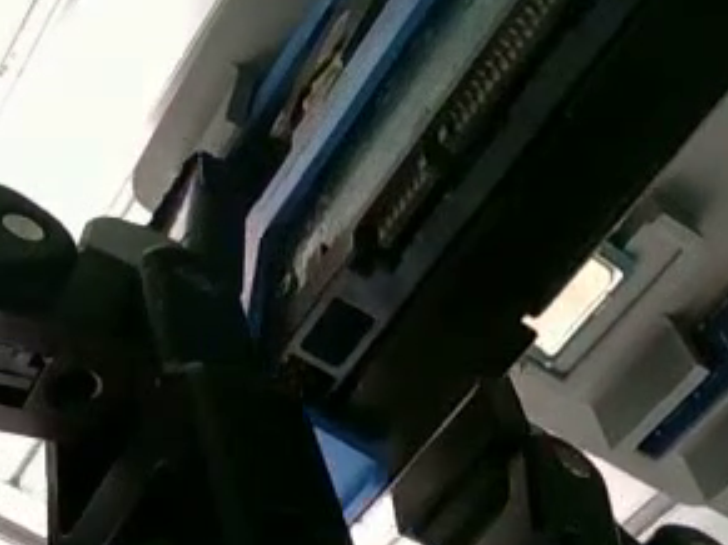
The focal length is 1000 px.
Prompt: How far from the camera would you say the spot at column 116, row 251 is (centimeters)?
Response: 11.8 centimeters

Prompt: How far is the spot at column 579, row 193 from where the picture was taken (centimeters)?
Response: 10.5 centimeters

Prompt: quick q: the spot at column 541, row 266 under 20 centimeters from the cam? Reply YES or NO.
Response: YES

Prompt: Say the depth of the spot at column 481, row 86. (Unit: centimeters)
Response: 10.5 centimeters

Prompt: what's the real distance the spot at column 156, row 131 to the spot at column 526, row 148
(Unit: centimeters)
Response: 17.3 centimeters

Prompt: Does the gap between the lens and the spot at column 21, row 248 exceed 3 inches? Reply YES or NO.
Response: YES

